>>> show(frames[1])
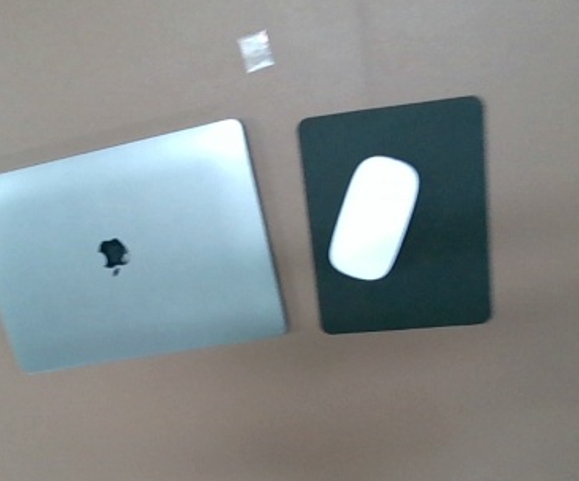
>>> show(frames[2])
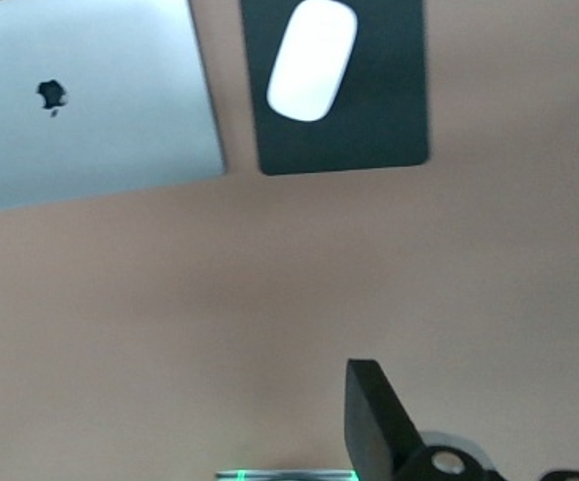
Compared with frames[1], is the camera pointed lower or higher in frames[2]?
Lower.
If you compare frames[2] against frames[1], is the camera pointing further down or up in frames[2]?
Down.
